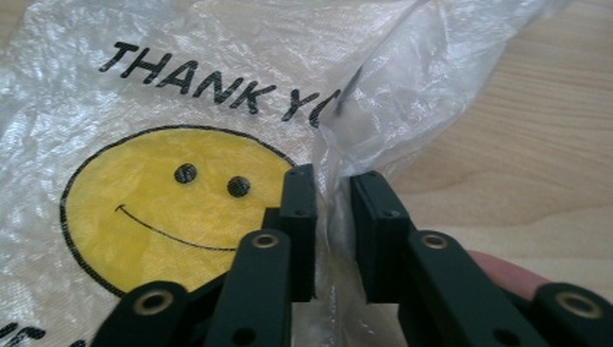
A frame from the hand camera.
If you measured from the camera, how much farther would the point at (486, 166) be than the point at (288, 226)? 5.8 cm
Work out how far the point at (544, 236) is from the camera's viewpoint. 11.5 cm
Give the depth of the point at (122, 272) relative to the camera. 7.9 cm
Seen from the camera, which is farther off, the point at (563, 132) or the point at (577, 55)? the point at (577, 55)
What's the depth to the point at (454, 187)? 12.4 cm
